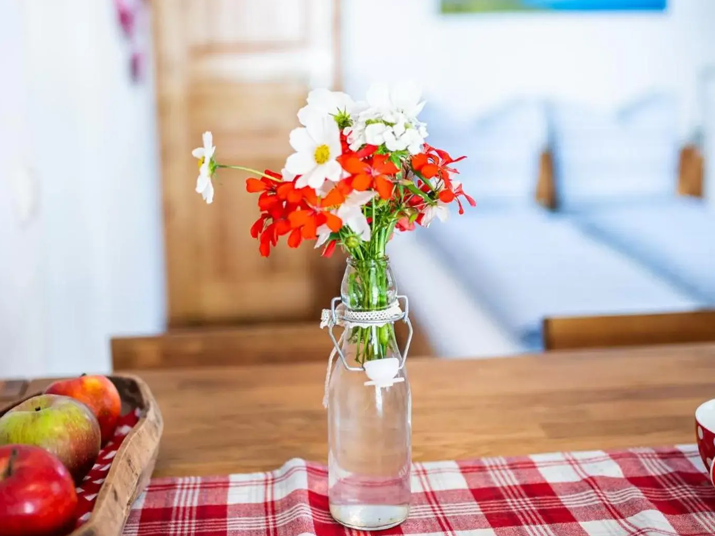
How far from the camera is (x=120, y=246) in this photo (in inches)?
112

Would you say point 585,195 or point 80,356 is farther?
point 585,195

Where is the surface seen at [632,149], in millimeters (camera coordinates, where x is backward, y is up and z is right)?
(-3614, 465, 1072)

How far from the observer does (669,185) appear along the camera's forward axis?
3662mm

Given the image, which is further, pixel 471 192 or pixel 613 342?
pixel 471 192

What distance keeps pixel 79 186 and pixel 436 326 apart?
37.4 inches

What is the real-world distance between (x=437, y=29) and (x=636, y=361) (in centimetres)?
271

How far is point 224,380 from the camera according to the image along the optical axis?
1339 millimetres

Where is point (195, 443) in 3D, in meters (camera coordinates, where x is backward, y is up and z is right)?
(-1.12, -0.22, -0.20)

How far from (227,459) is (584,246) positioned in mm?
1991

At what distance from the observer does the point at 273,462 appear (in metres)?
1.08

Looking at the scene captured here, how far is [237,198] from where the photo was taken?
377 cm

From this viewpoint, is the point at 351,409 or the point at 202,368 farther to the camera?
the point at 202,368

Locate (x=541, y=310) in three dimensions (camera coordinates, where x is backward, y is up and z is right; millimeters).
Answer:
(-2193, -99, 435)

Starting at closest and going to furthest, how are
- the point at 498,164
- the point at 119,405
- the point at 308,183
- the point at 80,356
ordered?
the point at 308,183 → the point at 119,405 → the point at 80,356 → the point at 498,164

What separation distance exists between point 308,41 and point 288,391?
8.51 ft

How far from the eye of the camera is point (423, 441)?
1.13m

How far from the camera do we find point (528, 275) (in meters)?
2.48

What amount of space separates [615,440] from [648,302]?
1.18m

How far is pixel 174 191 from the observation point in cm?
372

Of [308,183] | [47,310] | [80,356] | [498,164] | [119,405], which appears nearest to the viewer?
[308,183]

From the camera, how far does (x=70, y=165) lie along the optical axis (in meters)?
2.13

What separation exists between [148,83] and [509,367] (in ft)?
8.35
